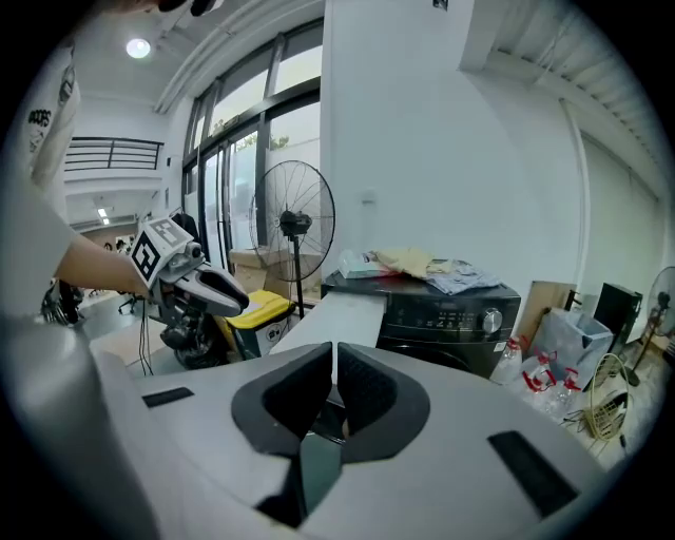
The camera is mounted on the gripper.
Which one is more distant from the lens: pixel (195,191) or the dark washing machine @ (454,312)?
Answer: I think pixel (195,191).
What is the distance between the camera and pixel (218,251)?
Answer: Close to 234cm.
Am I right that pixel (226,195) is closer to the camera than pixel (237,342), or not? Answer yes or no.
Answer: no
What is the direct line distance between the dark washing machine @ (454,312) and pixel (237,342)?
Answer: Roughly 118cm.
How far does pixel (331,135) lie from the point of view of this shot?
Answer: About 106cm.
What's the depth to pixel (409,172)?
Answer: It's 95cm away.
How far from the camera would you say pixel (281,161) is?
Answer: Looks like 162cm.
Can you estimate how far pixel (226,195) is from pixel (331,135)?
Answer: It's about 188cm.
